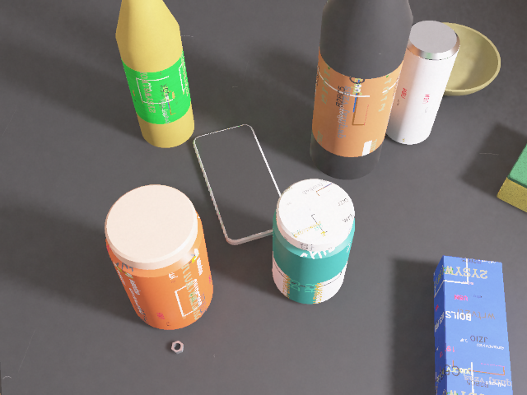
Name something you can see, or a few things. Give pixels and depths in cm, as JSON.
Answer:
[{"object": "phone", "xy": [238, 183], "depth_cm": 63.6}]

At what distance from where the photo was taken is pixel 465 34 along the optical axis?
73.7cm

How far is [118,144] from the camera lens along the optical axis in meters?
0.68

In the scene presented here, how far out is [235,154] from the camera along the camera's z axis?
2.154 feet

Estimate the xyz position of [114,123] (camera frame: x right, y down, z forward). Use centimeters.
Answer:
(-16.9, -8.5, 69.3)

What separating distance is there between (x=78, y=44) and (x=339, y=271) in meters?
0.46

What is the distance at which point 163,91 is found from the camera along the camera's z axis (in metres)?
0.60

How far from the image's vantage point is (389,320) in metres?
0.56

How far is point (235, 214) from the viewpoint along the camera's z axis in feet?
2.02

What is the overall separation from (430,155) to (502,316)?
0.21 metres

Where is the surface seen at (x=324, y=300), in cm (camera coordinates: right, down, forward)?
(5.6, 9.6, 56.3)

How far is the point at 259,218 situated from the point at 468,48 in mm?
347

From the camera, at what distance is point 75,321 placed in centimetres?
56.1

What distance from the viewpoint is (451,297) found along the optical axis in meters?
0.53

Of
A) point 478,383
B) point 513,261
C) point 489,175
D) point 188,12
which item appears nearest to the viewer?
point 478,383

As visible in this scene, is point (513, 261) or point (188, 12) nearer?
point (513, 261)

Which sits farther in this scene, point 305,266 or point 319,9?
point 319,9

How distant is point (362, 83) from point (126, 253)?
0.25 metres
